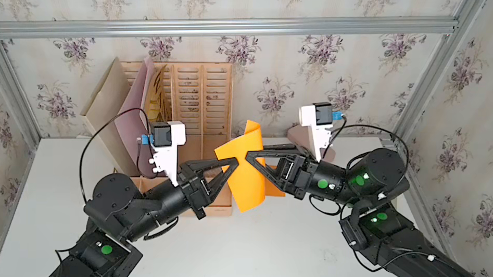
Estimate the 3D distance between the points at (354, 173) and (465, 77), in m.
0.67
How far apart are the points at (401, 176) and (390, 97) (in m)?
0.75
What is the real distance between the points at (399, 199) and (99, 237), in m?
0.85
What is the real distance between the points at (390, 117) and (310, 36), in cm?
42.1
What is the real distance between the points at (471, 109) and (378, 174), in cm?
63.7
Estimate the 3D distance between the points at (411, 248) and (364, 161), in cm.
13.6
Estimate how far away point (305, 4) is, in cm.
95.8
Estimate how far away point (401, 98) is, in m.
1.18
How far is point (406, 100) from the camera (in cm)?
117.9
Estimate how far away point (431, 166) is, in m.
1.13
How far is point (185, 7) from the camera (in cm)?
96.3
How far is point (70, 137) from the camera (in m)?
1.25
